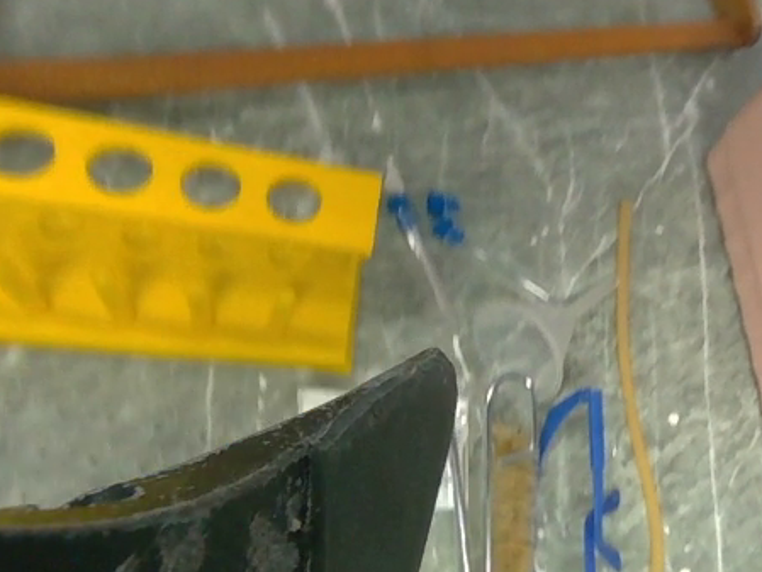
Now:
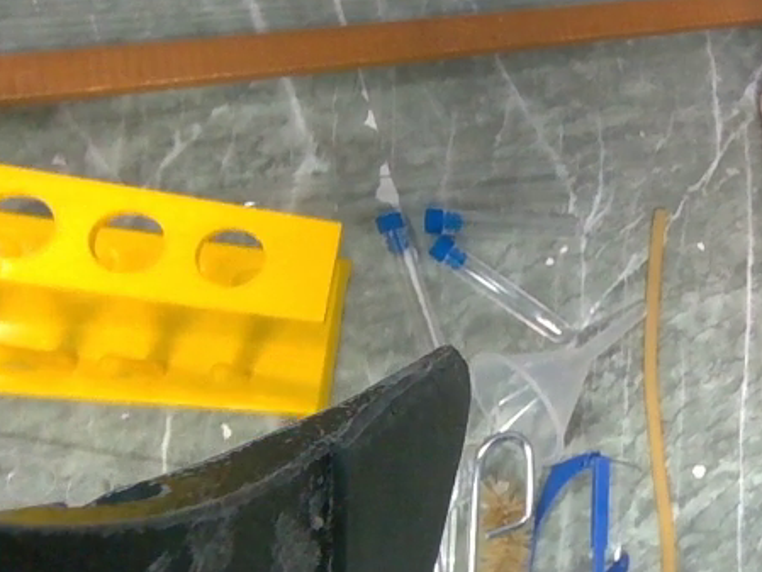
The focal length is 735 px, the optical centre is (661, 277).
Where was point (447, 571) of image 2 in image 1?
[458, 509]
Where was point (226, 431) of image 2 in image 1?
[262, 381]
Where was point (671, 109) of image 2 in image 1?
[626, 118]
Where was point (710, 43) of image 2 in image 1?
[654, 65]
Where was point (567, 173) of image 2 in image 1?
[544, 168]
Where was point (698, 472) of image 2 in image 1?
[673, 420]
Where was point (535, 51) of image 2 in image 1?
[510, 70]
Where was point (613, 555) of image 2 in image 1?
[607, 489]
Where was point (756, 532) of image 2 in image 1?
[726, 471]
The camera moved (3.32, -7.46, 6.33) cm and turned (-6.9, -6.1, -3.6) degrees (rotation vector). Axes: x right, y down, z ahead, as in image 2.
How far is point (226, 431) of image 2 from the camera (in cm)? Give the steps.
Same point in image 1: (262, 381)
Lens distortion: small
Corrected for the turn = (262, 381) rotated by (6.9, 6.1, 3.6) degrees = (358, 267)
Parallax in y = 267 - 431 = -164 px
Pixels from centre = 267 - 277 = -10 px
Depth = (focal length * move down - pixels from centre * move ahead) / parallax = (735 * (-7.46) - (-10) * 6.33) / (-164) = (-5483.1 - (-63.3)) / (-164) = -5419.8 / (-164) = 33.0 cm
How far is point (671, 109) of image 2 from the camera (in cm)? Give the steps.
Same point in image 1: (626, 118)
Lens distortion: small
Corrected for the turn = (626, 118) rotated by (6.9, 6.1, 3.6) degrees = (718, 23)
Parallax in y = 23 - 109 = -86 px
Pixels from centre = 23 - 277 = -254 px
Depth = (focal length * move down - pixels from centre * move ahead) / parallax = (735 * (-7.46) - (-254) * 6.33) / (-86) = (-5483.1 - (-1607.82)) / (-86) = -3875.28 / (-86) = 45.1 cm
